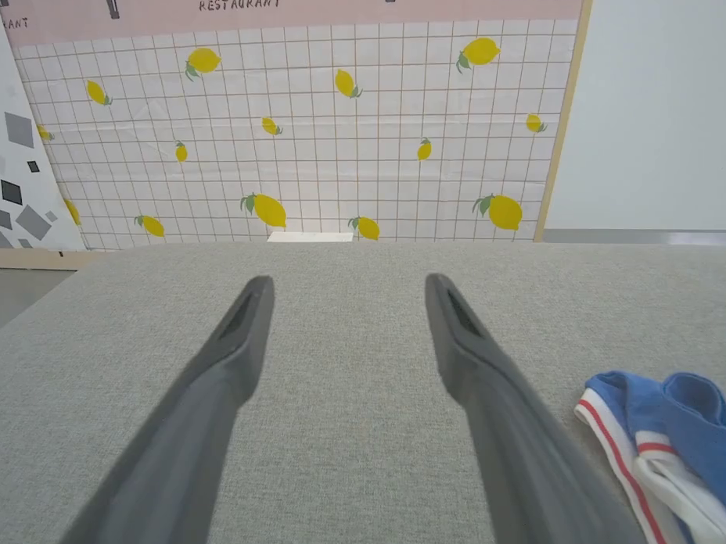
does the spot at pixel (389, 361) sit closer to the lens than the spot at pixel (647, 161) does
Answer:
Yep.
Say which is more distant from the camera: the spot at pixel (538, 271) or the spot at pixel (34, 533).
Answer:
The spot at pixel (538, 271).
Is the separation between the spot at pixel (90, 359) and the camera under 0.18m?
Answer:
Nope.
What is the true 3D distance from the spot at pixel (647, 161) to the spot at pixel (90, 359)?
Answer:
1.336m.
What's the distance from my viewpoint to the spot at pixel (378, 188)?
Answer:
0.960m.
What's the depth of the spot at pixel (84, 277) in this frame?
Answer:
0.431m.
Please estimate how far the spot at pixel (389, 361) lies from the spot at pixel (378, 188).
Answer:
0.726m.
